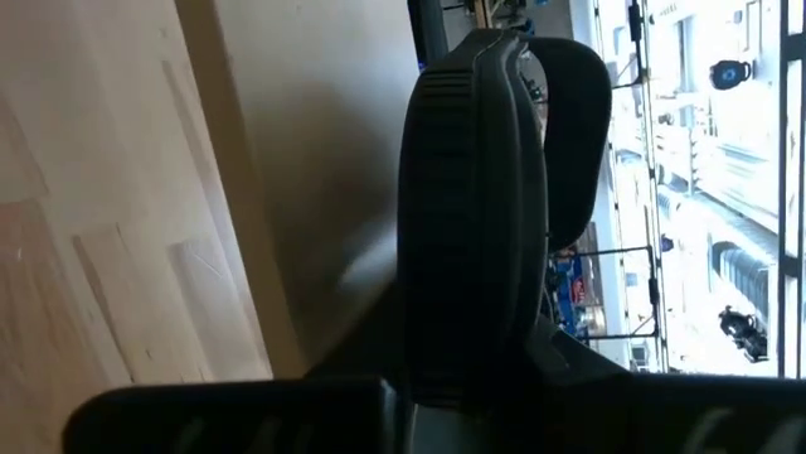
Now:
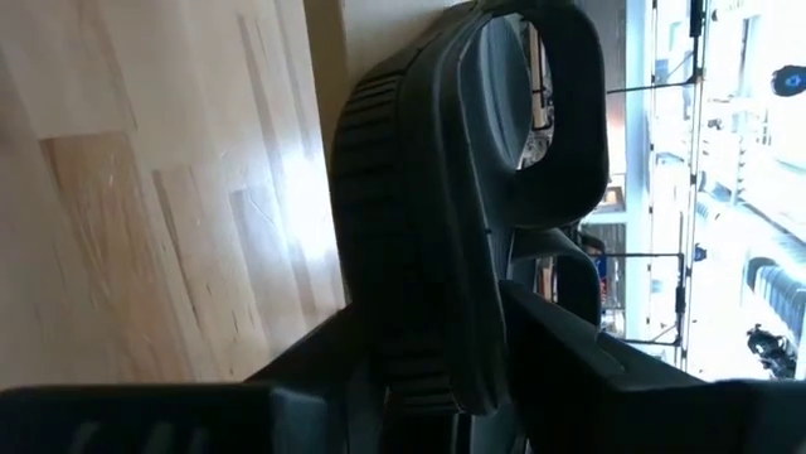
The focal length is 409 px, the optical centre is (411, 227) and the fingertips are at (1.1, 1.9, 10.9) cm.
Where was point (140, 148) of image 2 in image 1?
[54, 214]
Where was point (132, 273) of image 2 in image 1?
[53, 350]
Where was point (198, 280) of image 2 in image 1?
[135, 346]
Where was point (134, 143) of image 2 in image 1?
[46, 210]
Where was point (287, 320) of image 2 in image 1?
[244, 373]
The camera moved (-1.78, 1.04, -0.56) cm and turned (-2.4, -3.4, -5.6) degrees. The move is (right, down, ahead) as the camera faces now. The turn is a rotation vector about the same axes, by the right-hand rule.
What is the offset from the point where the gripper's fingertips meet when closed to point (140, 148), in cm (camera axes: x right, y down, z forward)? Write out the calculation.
Match in image 1: (54, 214)
Lens distortion: small
Without the rotation = (54, 214) rotated by (2.4, 3.4, 5.6) degrees = (97, 166)
Parallax in x = 97 - 140 = -43 px
Pixels from centre = 97 - 411 = -314 px
Depth = (focal length × move right - pixels from centre × move ahead) / parallax = (409 × (-1.78) - (-314) × (-0.56)) / (-43) = (-728.02 - 175.84) / (-43) = -903.86 / (-43) = 21.0 cm
Right of the camera ≈ -14.1 cm
Down from the camera ≈ -4.1 cm
Offset = (right, down, depth) - fingertips = (-14.1, -4.1, 21.0) - (1.1, 1.9, 10.9) = (-15.2, -6.0, 10.1) cm
Between the fingers? no
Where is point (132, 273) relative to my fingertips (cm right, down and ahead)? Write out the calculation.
Match in image 1: (53, 350)
Lens distortion: small
Without the rotation = (53, 350) rotated by (2.4, 3.4, 5.6) degrees = (88, 294)
Parallax in x = 88 - 132 = -44 px
Pixels from centre = 88 - 411 = -323 px
Depth = (focal length × move right - pixels from centre × move ahead) / parallax = (409 × (-1.78) - (-323) × (-0.56)) / (-44) = (-728.02 - 180.88) / (-44) = -908.9 / (-44) = 20.7 cm
Right of the camera ≈ -14.3 cm
Down from the camera ≈ 2.3 cm
Offset = (right, down, depth) - fingertips = (-14.3, 2.3, 20.7) - (1.1, 1.9, 10.9) = (-15.4, 0.4, 9.8) cm
Between the fingers? no
